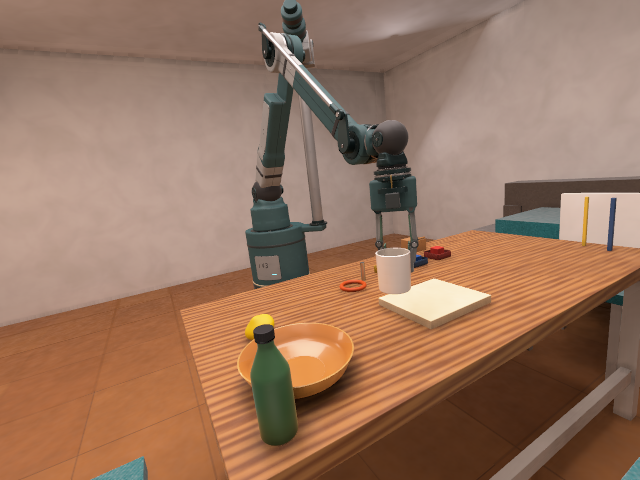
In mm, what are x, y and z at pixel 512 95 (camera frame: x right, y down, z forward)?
(2153, -1616, 3512)

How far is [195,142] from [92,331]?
93.66 inches

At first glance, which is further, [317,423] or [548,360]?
[548,360]

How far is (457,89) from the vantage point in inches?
160.49

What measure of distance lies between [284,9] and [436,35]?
357.1cm

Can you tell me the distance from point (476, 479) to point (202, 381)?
1126 mm

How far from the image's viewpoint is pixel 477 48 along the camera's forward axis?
3.751 metres

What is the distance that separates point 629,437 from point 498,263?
0.877m

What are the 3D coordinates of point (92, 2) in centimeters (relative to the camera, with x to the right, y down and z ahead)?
(-179.6, -187.5, 247.9)

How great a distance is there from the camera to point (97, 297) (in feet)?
11.982

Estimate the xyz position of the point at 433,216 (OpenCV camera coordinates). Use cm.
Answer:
(174.4, -36.1, 482.7)

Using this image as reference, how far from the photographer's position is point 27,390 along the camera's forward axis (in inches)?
81.97

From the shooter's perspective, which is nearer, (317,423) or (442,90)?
(317,423)

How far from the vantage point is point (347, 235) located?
522.7 cm

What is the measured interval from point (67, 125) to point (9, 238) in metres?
1.306

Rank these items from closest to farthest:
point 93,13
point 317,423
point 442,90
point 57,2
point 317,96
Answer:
1. point 317,423
2. point 317,96
3. point 57,2
4. point 93,13
5. point 442,90

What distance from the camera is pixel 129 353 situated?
2.420 meters

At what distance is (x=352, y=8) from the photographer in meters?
3.017

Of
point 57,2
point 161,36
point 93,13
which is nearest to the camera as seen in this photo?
point 57,2

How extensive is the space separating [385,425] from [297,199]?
4.262 m

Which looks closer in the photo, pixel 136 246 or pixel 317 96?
pixel 317 96

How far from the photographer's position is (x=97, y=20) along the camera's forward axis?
107.70 inches

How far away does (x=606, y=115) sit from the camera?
2853 millimetres
